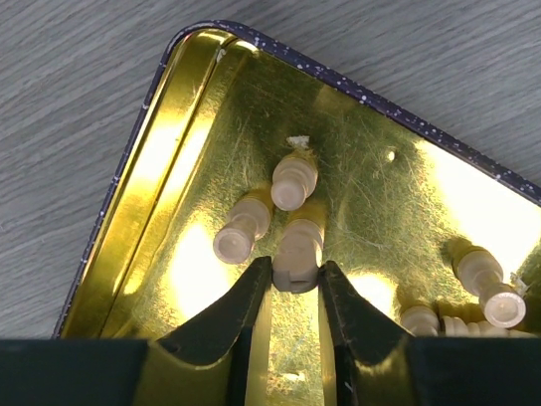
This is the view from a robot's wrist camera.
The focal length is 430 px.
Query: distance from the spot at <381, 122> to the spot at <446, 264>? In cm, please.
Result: approx. 6.3 centimetres
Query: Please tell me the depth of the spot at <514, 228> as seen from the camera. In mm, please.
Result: approx. 159 millimetres
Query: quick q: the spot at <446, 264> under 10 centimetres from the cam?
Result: no
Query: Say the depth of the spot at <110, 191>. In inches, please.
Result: approx. 4.9 inches
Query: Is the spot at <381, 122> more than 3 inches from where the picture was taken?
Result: yes
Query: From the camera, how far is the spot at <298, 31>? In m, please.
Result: approx. 0.155 metres
